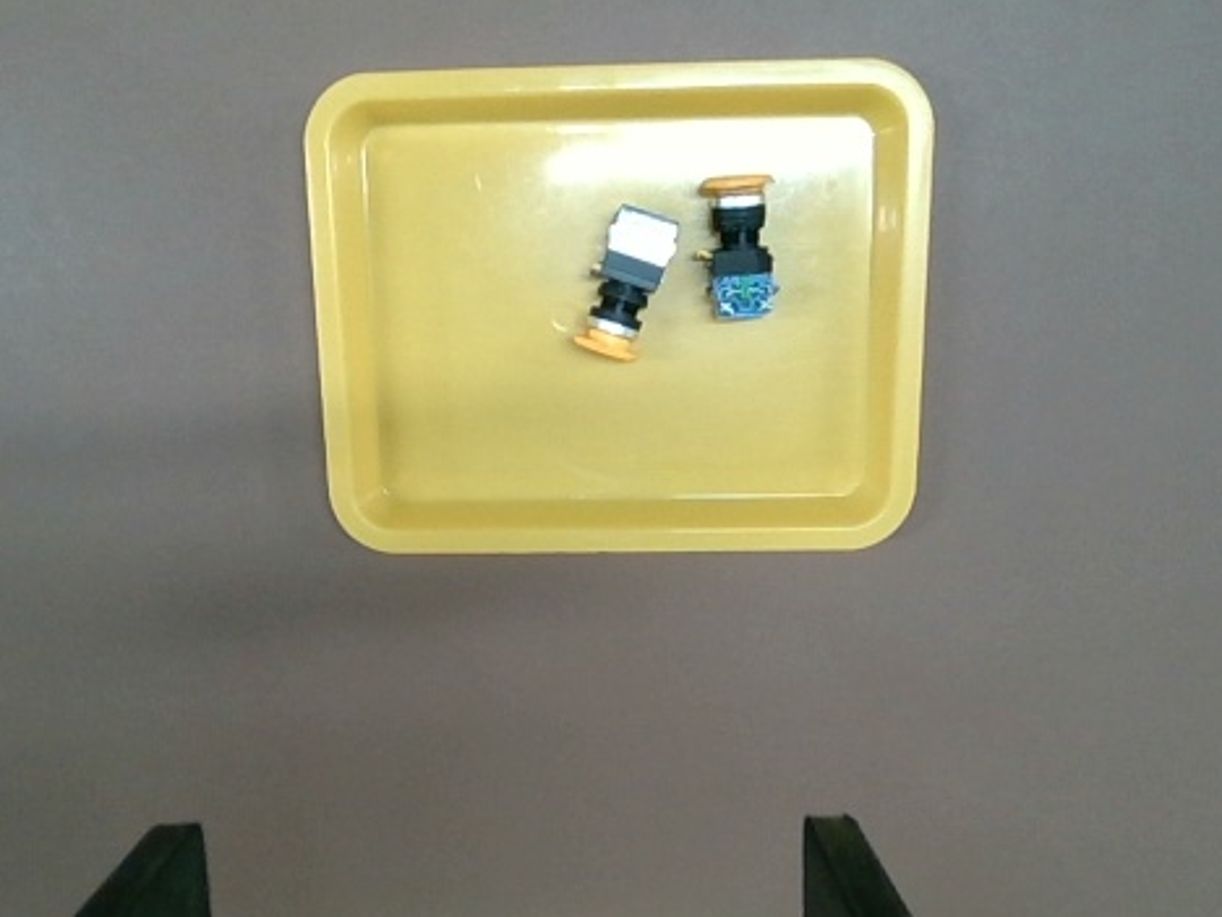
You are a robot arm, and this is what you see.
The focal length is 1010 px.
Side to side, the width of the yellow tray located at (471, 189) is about 33.1 centimetres.
